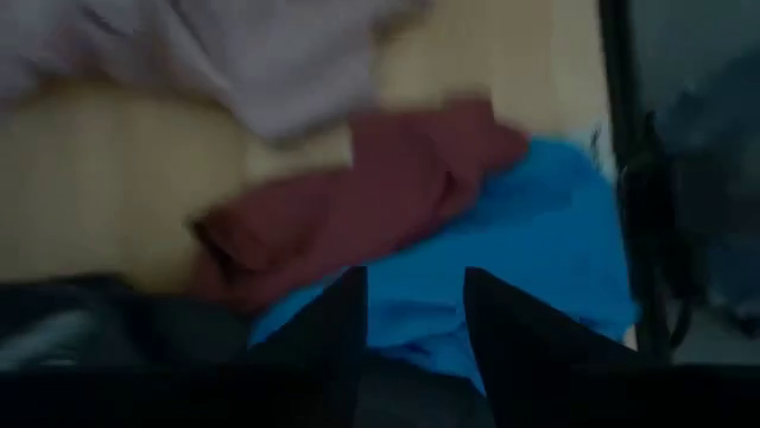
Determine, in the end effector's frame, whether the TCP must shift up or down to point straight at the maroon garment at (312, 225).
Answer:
down
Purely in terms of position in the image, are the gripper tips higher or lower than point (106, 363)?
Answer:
higher
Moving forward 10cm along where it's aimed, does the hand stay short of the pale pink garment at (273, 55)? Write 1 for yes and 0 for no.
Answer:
1
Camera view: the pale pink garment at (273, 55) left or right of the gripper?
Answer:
left
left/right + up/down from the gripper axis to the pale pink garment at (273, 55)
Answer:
left by 7.7cm, up by 6.9cm
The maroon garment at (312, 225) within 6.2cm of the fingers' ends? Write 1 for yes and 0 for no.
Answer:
0
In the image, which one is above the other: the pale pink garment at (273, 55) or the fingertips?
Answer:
the pale pink garment at (273, 55)
